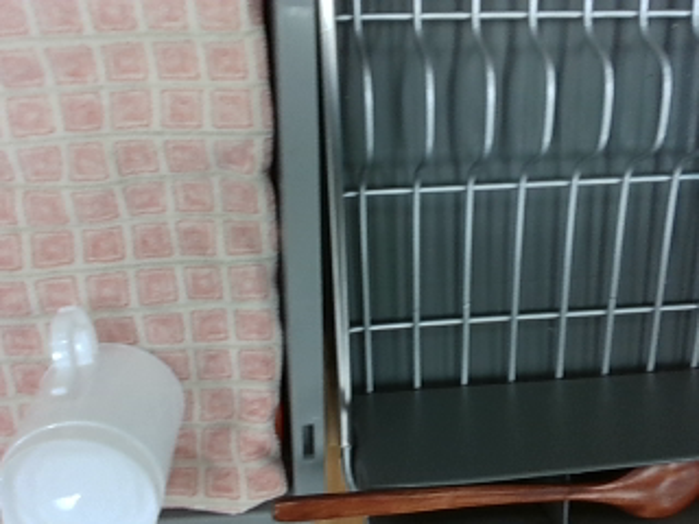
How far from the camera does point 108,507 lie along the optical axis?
0.272 meters

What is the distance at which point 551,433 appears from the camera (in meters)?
0.363

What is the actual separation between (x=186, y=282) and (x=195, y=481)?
0.345 ft

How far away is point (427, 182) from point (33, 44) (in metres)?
0.210

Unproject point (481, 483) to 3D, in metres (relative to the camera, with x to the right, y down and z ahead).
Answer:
(0.057, 0.106, 0.318)

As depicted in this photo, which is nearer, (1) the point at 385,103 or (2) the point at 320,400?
(2) the point at 320,400

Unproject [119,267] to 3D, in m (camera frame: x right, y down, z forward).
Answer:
(-0.116, 0.003, 0.321)

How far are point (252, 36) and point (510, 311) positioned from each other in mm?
230

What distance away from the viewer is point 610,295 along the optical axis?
418 mm

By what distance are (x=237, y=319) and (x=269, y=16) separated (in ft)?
0.471

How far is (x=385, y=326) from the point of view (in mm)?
402

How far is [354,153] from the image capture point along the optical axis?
0.374 metres

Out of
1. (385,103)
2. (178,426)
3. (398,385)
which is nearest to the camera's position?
(178,426)

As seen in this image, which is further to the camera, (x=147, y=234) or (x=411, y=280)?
(x=411, y=280)

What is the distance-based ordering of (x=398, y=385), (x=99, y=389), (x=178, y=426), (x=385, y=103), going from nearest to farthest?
(x=99, y=389) → (x=178, y=426) → (x=385, y=103) → (x=398, y=385)

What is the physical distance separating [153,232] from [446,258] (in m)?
0.173

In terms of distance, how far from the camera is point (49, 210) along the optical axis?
1.016 feet

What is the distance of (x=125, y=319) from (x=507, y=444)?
0.205 metres

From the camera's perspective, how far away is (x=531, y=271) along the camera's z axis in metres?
0.412

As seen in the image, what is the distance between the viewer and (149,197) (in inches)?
12.50

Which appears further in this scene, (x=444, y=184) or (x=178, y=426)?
(x=444, y=184)

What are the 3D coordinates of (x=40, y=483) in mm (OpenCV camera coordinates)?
(-127, 88, 265)

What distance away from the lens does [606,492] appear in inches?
13.44
